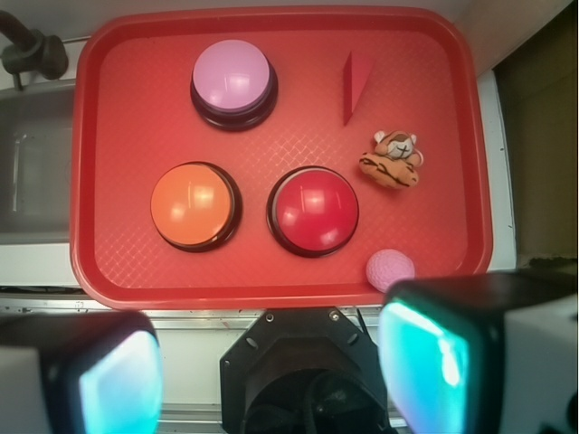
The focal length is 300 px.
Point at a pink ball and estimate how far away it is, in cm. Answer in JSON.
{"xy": [390, 268], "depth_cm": 27.2}
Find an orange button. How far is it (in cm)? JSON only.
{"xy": [194, 204], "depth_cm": 26.2}
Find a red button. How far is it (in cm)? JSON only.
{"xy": [313, 210], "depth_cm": 26.4}
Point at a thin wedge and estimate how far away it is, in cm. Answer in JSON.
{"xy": [355, 83], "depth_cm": 27.4}
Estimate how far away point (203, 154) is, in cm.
29.9
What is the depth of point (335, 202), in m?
0.27
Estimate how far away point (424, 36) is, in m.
0.31
